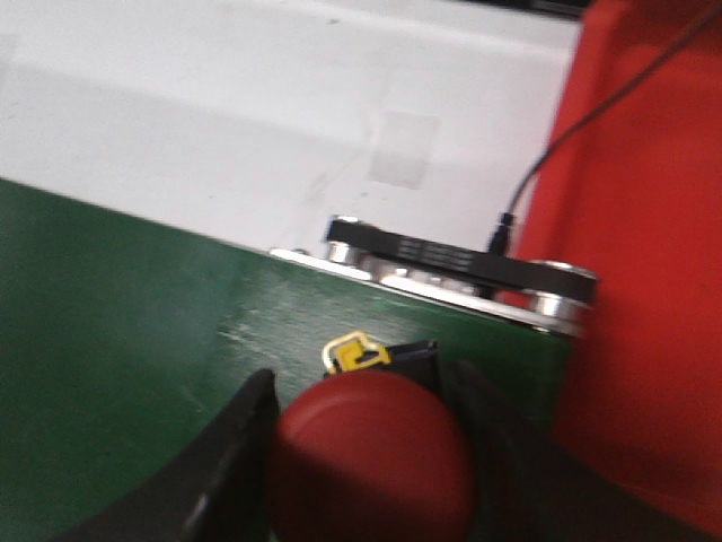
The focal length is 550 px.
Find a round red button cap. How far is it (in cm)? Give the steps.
Pixel: (369, 457)
Opposite edges: (269, 456), (469, 456)
Size in the image = 469 − 269 = 200 px
Physical size ≈ 3.2 cm
Distance = focal length × physical size ÷ size in the image = 550 × 3.2 ÷ 200 = 8.8 cm
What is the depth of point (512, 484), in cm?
7.3
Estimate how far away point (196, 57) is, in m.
0.333
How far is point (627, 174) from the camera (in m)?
0.277
